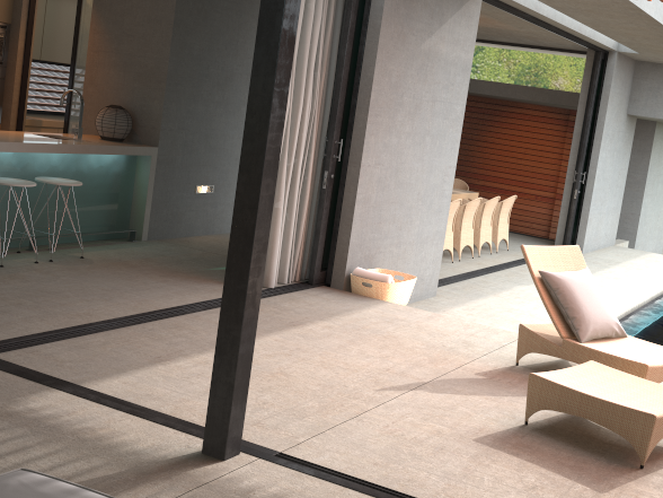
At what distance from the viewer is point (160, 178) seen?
964 cm

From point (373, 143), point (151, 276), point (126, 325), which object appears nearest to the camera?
point (126, 325)

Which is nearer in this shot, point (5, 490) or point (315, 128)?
point (5, 490)

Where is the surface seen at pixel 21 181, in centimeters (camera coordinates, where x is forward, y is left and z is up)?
(791, 241, 53)

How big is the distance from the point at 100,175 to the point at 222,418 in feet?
17.1

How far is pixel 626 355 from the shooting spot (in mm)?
6400

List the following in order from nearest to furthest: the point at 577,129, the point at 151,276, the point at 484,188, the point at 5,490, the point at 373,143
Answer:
1. the point at 5,490
2. the point at 151,276
3. the point at 373,143
4. the point at 577,129
5. the point at 484,188

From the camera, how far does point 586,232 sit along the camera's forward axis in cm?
1589

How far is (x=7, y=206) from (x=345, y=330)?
3.08 m

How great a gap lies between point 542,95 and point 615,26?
554cm

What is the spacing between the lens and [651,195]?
65.9 feet

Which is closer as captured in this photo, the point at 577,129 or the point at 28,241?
the point at 28,241

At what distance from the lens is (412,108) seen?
9168 mm

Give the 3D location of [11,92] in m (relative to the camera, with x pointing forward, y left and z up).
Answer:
(10.37, 3.27, 1.61)

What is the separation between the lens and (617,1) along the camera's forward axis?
9.68 m

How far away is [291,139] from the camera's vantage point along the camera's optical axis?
817 cm

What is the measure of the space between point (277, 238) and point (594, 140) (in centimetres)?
896

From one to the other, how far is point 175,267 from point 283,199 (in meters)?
1.16

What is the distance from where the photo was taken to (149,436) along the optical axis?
15.1 ft

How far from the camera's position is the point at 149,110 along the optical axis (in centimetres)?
954

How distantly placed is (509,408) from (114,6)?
5.92 meters

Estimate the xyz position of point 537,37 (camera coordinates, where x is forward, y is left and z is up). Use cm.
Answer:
(1519, -319, 327)
